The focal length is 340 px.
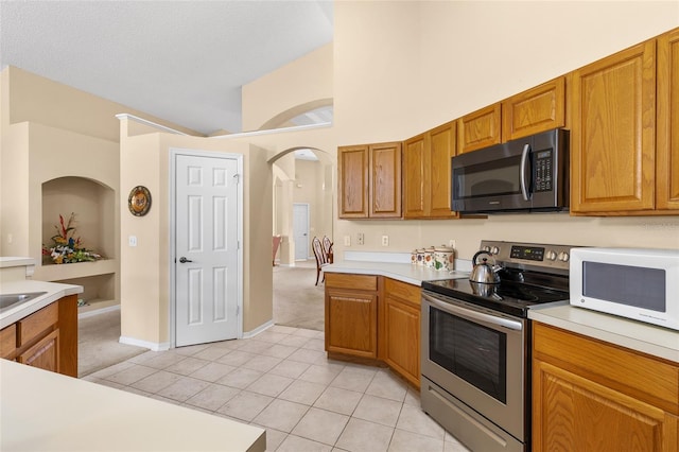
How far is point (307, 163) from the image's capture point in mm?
11953

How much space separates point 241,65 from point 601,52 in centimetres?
471

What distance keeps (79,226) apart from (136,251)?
2352 mm

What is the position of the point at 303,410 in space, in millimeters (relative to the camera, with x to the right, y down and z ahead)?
(-252, 1305, 2385)

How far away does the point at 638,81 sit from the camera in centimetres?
152

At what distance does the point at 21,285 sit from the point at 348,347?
244 cm

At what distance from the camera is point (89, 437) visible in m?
0.60

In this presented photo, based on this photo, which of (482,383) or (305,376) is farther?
(305,376)

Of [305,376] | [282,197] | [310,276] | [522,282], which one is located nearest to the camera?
[522,282]

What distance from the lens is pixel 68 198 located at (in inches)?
198

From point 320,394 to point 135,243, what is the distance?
2.56 meters

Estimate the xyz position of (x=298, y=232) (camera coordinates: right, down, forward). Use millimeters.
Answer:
(-1459, 246, 12016)

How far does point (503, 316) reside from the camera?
1734 mm

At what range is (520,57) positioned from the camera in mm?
2500

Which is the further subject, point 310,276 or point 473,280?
point 310,276

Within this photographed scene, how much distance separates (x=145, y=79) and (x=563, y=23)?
5232 mm

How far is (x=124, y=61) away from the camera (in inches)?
177

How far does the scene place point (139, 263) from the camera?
11.9 feet

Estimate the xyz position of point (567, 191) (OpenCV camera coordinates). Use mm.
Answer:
(1268, -192, 1875)

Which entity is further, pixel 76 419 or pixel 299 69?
pixel 299 69

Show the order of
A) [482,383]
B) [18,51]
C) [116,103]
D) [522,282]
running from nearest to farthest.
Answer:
1. [482,383]
2. [522,282]
3. [18,51]
4. [116,103]

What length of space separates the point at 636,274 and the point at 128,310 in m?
4.28

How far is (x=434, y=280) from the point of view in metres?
2.40
